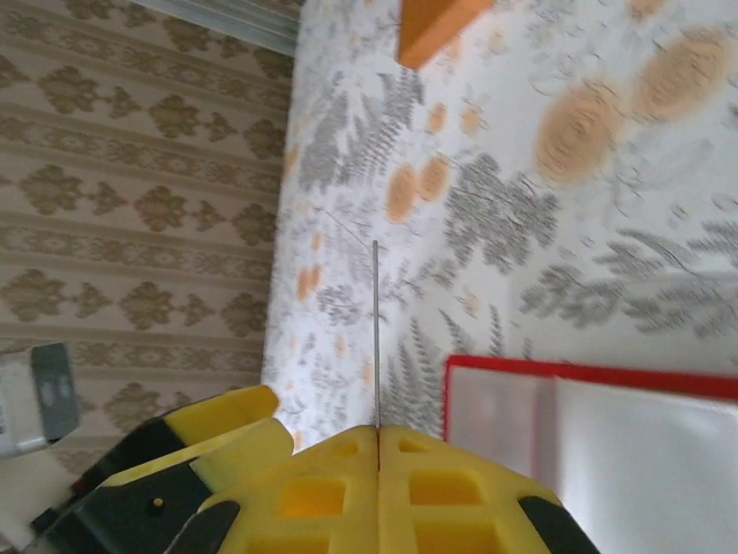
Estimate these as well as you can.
pixel (138, 379) behind pixel (490, 283) (depth) (mm): 401
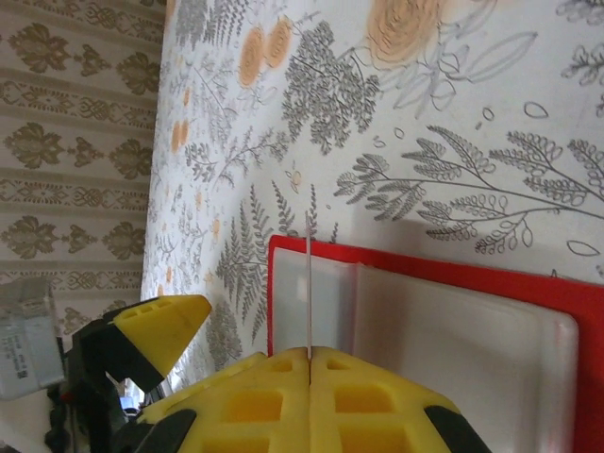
pixel (159, 298) behind pixel (290, 172) (depth) (mm): 69
